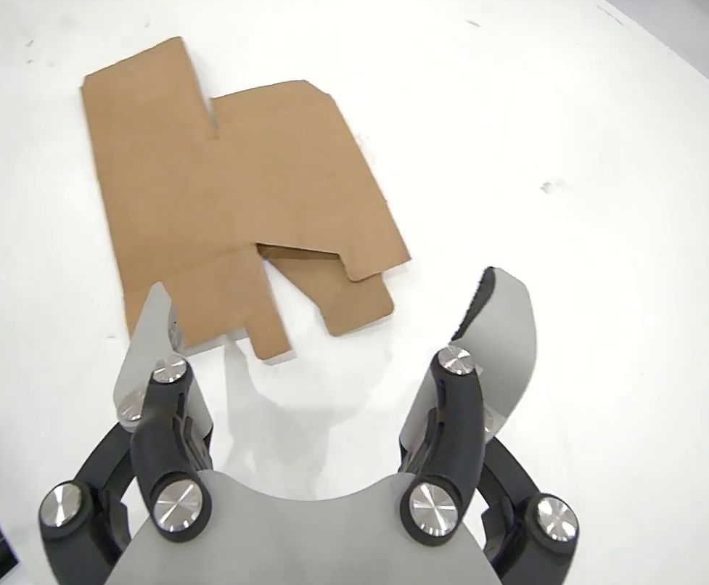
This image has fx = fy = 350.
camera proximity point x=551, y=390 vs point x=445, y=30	point x=551, y=390
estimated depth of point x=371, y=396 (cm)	18.9
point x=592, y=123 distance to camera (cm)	27.3
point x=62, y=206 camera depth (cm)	19.5
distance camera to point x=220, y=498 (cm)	6.2
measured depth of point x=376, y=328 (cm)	20.1
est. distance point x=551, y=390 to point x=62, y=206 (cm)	30.4
